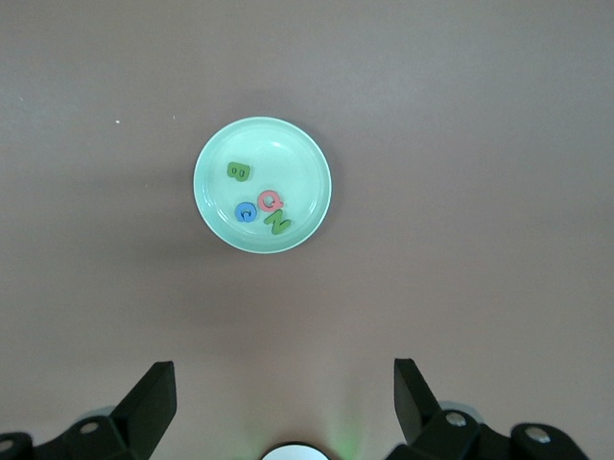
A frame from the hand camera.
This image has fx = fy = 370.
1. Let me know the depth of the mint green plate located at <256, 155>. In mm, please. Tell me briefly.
It's about 542 mm away.
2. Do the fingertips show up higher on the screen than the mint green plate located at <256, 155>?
No.
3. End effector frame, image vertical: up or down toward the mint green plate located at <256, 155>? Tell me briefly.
Up, in the camera frame.
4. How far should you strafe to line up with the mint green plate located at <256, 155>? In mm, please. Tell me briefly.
For the mint green plate located at <256, 155>: 62 mm left.
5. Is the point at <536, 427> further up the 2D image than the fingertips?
No.
